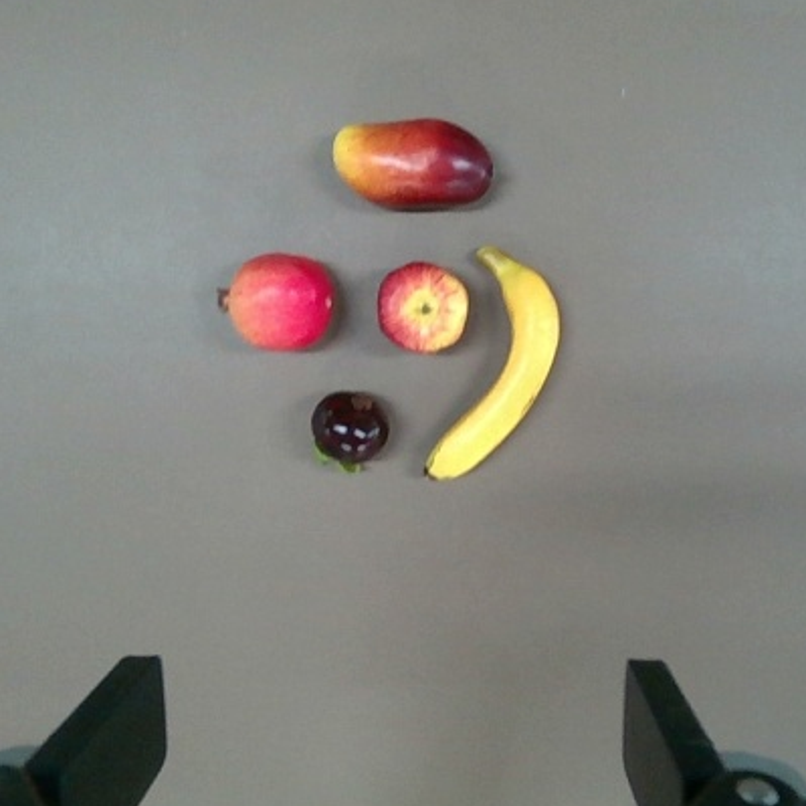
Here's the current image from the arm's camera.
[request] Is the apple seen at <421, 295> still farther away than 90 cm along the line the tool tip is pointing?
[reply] No.
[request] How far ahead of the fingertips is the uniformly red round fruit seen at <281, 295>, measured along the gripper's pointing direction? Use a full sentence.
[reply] Only counting the approach direction, the uniformly red round fruit seen at <281, 295> is forward of the fingertip plane by 41.9 cm.
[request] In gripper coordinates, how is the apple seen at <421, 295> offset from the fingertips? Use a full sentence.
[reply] Measured from the fingertips in the end effector's frame, the apple seen at <421, 295> lies 0.7 cm to the left, 10.6 cm up and 42.8 cm forward.
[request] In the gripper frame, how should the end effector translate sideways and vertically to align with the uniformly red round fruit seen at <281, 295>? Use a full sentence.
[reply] Aligning the claw with the uniformly red round fruit seen at <281, 295> in the gripper's frame takes 10.8 cm to the left and 10.5 cm up.
